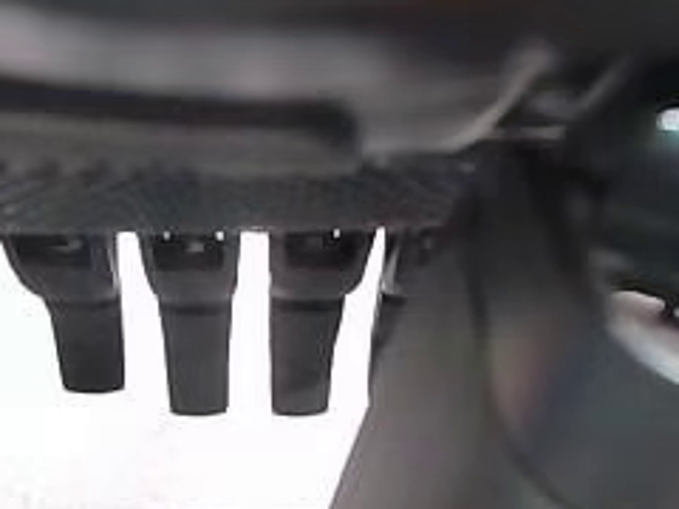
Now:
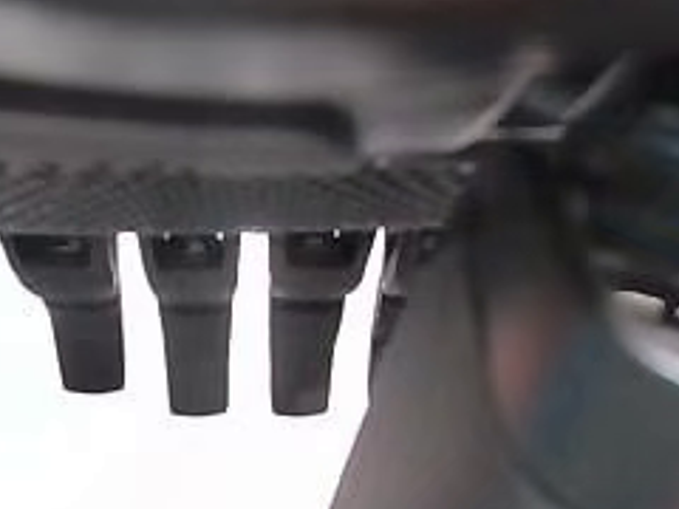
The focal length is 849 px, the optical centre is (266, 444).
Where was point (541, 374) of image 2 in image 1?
on the gripper
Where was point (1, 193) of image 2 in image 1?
on the gripper
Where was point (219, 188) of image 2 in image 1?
on the gripper
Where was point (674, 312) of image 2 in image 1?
on the gripper
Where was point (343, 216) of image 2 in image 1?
on the gripper
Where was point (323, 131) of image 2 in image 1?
on the gripper
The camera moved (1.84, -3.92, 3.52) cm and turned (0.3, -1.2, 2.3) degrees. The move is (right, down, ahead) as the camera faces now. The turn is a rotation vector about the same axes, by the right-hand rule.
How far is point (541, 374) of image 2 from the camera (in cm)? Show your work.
Same point in image 1: it moves with the camera, so can't triangulate
Estimated depth: about 4.9 cm
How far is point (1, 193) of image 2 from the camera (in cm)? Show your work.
Same point in image 1: it moves with the camera, so can't triangulate
Estimated depth: about 8.2 cm
